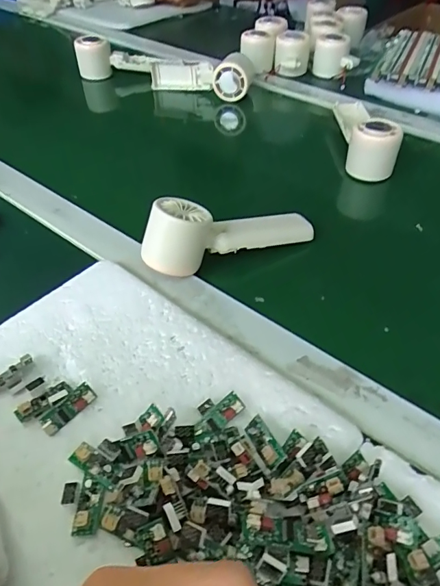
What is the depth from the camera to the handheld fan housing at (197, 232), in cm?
42.2
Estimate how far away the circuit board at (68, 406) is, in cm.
30.2
